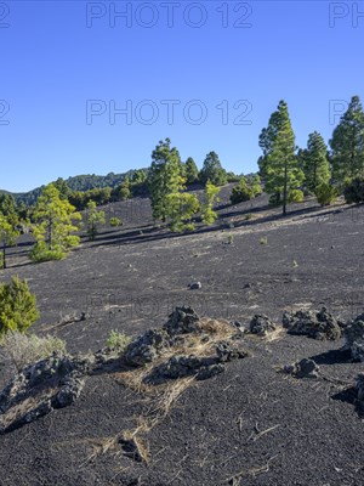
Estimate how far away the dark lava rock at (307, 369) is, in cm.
602.0
